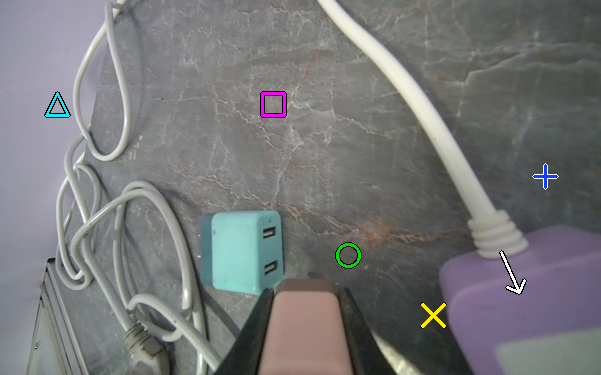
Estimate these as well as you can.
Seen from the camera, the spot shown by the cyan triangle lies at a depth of 32.5 centimeters.
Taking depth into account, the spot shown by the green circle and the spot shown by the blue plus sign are 8.1 centimeters apart.
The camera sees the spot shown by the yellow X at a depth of 9.0 centimeters.
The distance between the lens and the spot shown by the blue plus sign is 7.6 centimeters.
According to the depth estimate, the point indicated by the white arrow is 5.6 centimeters from the camera.
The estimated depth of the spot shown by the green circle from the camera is 11.0 centimeters.
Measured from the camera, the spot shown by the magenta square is 14.0 centimeters away.
